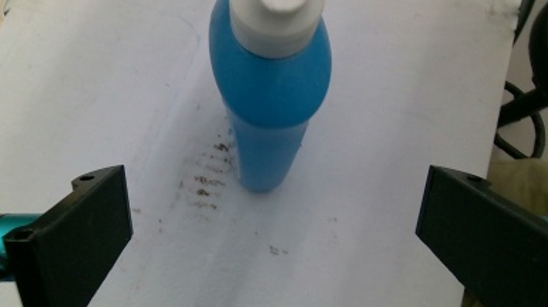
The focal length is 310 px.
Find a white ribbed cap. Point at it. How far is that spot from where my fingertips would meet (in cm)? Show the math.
Where the fingertips would meet: at (272, 191), depth ≈ 11.4 cm
White ribbed cap: at (274, 24), depth ≈ 10.0 cm
Ahead = object depth - fingertip depth = 10.0 - 11.4 = -1.4 cm
Right of the fingertips ≈ -0.1 cm
Down from the fingertips ≈ -5.5 cm
Straight-line distance = √(ahead² + right² + down²) = √((-1.4)² + (-0.1)² + (-5.5)²) = 5.7 cm
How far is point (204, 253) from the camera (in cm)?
26.7
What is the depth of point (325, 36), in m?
0.126
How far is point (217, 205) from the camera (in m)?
0.277
